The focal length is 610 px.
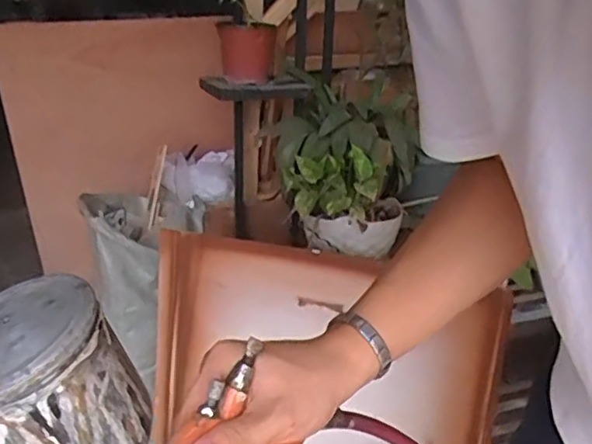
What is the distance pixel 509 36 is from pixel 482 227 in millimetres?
188

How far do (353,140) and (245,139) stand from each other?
14.30 inches

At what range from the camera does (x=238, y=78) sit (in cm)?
134.0

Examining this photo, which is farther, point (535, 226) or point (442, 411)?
point (442, 411)

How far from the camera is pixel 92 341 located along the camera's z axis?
0.29 m

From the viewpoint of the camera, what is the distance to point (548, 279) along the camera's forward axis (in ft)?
1.05

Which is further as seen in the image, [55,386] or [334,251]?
[334,251]

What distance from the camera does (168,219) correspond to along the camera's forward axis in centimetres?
160.7

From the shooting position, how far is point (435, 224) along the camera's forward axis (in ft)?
1.50

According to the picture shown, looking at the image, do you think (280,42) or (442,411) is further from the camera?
(280,42)

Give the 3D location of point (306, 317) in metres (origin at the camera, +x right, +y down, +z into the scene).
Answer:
(0.020, 0.178, 1.145)

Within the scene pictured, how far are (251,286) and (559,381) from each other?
27.50 inches

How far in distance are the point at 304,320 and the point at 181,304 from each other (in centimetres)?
23.2

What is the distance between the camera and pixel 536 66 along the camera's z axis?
0.911ft

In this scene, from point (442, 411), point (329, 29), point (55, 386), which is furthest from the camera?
point (329, 29)

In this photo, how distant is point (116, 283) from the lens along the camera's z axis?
1378mm

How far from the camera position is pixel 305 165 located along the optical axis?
44.76 inches

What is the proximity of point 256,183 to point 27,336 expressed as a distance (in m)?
1.38

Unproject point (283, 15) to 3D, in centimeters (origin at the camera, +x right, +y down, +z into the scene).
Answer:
(-3.0, -51.3, 151.8)

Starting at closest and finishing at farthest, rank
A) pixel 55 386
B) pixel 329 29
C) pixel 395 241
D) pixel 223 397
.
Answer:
pixel 55 386, pixel 223 397, pixel 395 241, pixel 329 29

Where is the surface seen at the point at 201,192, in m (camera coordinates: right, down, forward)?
(-0.254, -0.078, 1.648)

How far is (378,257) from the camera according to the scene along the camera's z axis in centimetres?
118.0

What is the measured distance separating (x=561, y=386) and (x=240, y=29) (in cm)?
104.0
